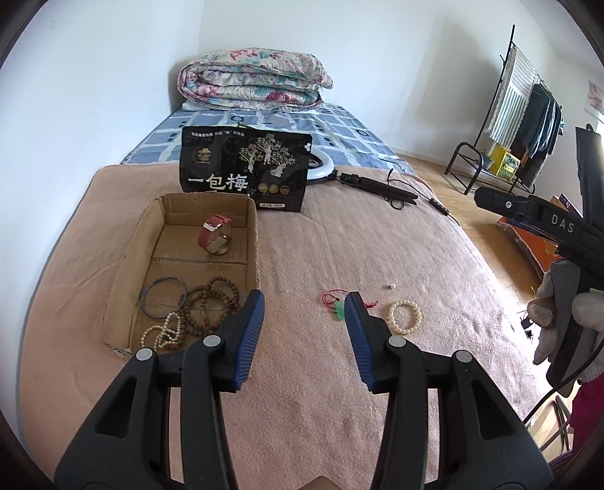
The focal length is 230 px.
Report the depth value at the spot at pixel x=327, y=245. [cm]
39.6 centimetres
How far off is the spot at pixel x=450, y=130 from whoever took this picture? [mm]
1686 millimetres
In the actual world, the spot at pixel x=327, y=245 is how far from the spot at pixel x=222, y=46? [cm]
146.6 centimetres
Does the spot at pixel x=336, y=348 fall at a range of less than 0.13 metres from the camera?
No
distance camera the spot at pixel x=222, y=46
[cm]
101.7 centimetres
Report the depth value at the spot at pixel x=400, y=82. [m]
1.360 metres
